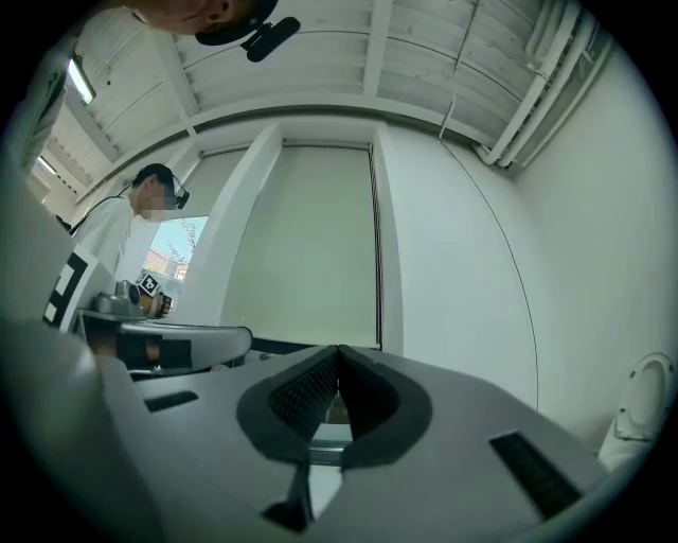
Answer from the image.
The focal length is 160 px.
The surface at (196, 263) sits 508 mm from the camera.
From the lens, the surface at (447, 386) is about 49 mm away.
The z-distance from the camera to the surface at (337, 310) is 674 mm.
